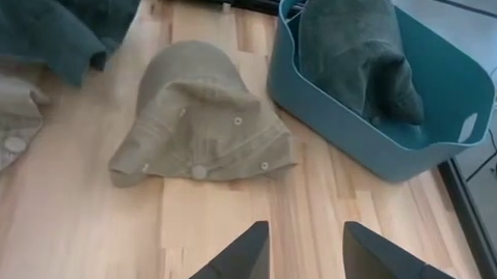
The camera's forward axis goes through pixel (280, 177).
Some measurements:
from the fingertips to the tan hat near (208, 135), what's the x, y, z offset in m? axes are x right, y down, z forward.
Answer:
(-0.083, -0.063, 0.240)
